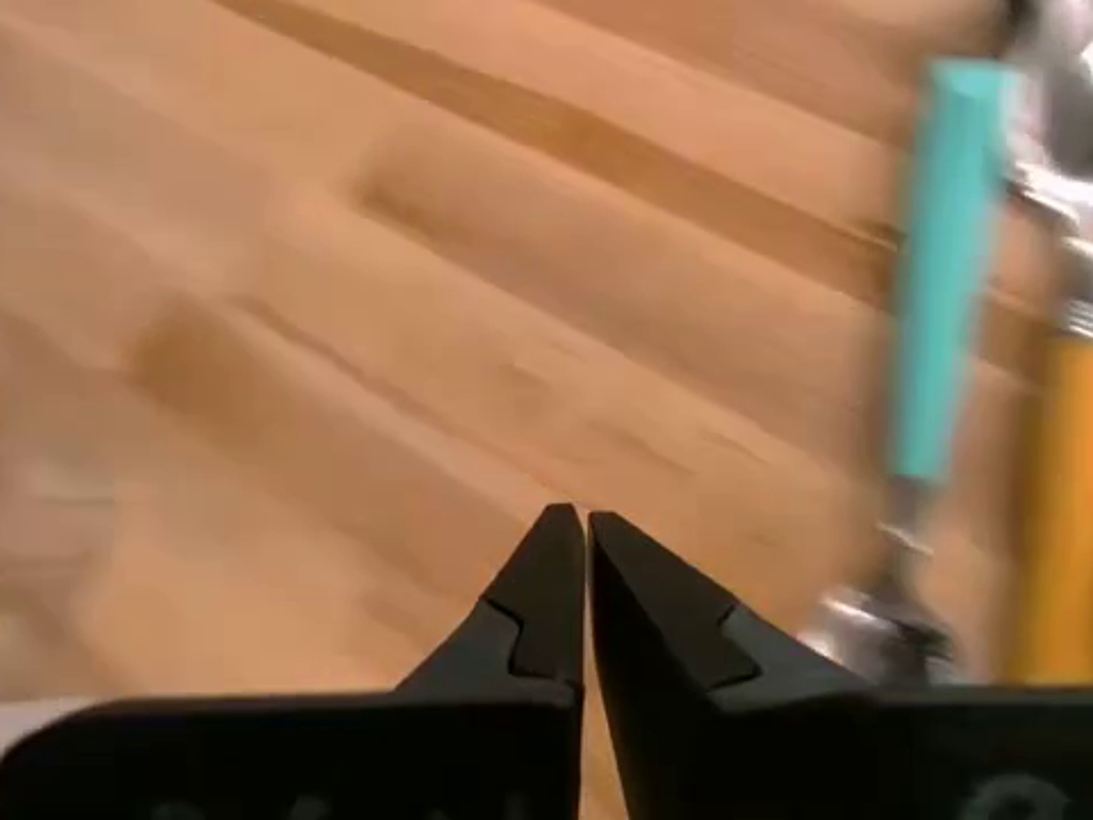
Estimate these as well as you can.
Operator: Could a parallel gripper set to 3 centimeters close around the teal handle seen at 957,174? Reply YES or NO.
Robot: YES
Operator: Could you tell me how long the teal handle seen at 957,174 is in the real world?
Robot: 10.9 centimeters
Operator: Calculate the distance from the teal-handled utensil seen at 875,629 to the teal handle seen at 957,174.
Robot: 11.7 centimeters
